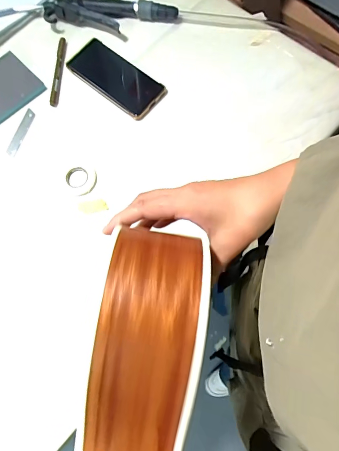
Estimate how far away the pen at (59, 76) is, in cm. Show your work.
Opposite edges: (63, 37), (53, 107)
Actual size across the line of sight: about 11.9 cm
Size in pixels = sqrt((63 - 53)^2 + (107 - 37)^2) = 71 px
Focal length: about 340 px
Distance from the camera = focal length * actual size / size in pixels = 340 * 11.9 / 71 = 57.0 cm
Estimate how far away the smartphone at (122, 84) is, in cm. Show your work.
Opposite edges: (79, 50), (154, 106)
Actual size across the line of sight: about 15.7 cm
Size in pixels = sqrt((154 - 79)^2 + (106 - 50)^2) = 94 px
Distance from the camera = focal length * actual size / size in pixels = 340 * 15.7 / 94 = 56.8 cm
